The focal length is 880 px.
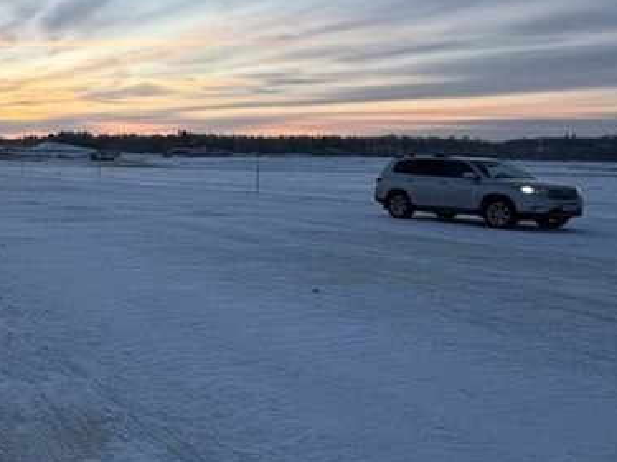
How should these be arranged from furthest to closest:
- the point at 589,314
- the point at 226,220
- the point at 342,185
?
the point at 342,185 > the point at 226,220 > the point at 589,314

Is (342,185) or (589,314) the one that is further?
(342,185)

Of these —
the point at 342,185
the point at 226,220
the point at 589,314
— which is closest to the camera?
the point at 589,314

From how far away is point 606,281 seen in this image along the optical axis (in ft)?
41.8

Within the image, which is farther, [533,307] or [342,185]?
[342,185]

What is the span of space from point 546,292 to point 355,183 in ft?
124

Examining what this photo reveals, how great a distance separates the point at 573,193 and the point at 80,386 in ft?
57.6

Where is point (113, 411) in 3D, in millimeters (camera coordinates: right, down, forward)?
(-1369, 1259, 6130)

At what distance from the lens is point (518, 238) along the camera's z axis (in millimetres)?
19438

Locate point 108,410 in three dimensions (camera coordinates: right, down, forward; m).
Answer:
(-1.41, 1.26, 6.17)

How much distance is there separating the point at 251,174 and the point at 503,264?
50801mm

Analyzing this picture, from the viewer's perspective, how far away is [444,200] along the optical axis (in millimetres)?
23544

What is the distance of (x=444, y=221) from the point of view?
78.2 feet

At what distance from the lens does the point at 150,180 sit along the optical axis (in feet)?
164

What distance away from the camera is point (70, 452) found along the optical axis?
531 cm

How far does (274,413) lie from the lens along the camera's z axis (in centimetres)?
617

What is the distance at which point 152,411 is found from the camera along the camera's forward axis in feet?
20.2

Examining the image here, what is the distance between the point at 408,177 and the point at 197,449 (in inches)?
765

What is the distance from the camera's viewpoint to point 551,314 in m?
10.1

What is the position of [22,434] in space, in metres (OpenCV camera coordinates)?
(-1.84, 1.31, 5.61)

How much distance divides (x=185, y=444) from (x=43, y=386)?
1.75 m

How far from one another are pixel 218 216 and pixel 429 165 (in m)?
5.88

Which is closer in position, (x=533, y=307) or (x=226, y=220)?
(x=533, y=307)
